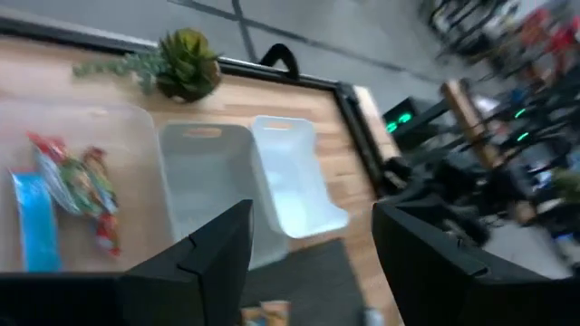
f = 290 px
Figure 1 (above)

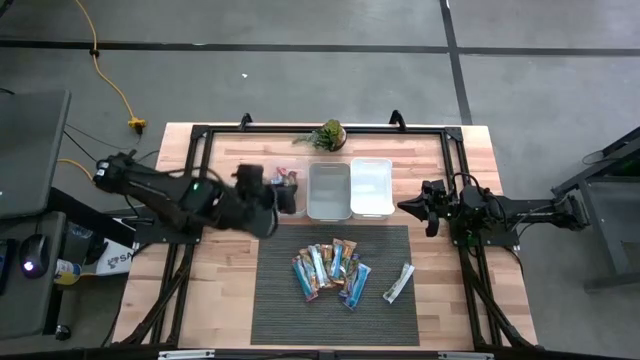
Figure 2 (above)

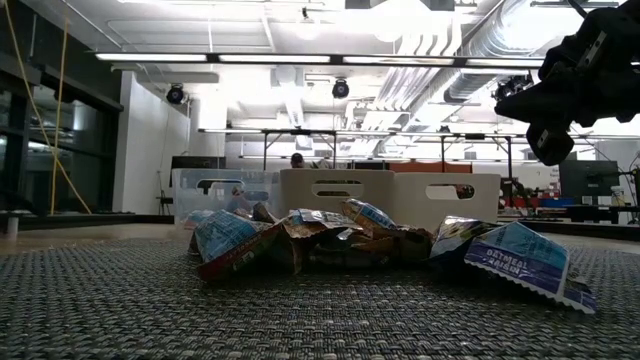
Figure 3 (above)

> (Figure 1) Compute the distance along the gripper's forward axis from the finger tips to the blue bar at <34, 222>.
149 millimetres from the fingertips.
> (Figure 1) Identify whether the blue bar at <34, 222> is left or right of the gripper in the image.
Left, as far as I can tell.
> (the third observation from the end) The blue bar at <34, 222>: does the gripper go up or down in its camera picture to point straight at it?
Move the hand down.
